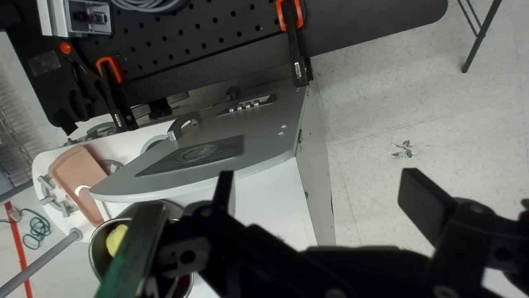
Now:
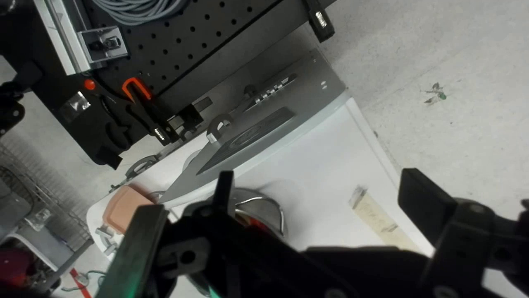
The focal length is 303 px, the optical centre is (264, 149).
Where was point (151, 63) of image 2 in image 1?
[132, 49]
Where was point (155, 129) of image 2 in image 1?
[115, 114]
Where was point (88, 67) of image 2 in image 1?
[66, 34]
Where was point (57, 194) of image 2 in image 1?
[14, 125]
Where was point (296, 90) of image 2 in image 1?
[262, 120]
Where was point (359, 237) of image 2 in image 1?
hidden
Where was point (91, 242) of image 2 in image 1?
[32, 185]
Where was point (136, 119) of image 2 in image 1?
[101, 96]
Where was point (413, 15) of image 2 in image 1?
[407, 72]
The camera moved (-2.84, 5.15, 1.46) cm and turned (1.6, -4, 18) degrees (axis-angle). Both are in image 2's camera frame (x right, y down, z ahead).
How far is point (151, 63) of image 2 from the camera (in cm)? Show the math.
Same point in image 1: (132, 49)
Lens distortion: small
With the camera's turn undone = (132, 49) rotated by (-1.6, 4, -18) degrees = (135, 102)
Shift in y = 102 - 63 = 39 px
Pixels from centre = 102 - 149 = -47 px
Depth = (focal length * move down - pixels from centre * move ahead) / shift = (303 * 5.15 - (-47) * 1.46) / 39 = (1560.45 - (-68.62)) / 39 = 1629.07 / 39 = 41.8 cm
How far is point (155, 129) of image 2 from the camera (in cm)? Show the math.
Same point in image 1: (115, 114)
Lens distortion: small
With the camera's turn undone = (115, 114) rotated by (-1.6, 4, -18) degrees = (138, 166)
Shift in y = 166 - 129 = 37 px
Pixels from centre = 166 - 149 = 17 px
Depth = (focal length * move down - pixels from centre * move ahead) / shift = (303 * 5.15 - 17 * 1.46) / 37 = (1560.45 - 24.82) / 37 = 1535.63 / 37 = 41.5 cm
